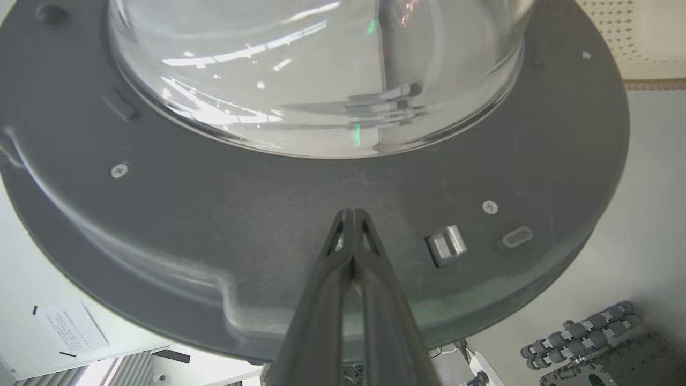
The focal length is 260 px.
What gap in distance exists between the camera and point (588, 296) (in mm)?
475

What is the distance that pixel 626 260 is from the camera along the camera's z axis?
16.06 inches

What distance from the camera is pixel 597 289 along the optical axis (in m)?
0.456

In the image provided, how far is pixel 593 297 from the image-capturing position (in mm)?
466

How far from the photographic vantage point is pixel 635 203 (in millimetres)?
391
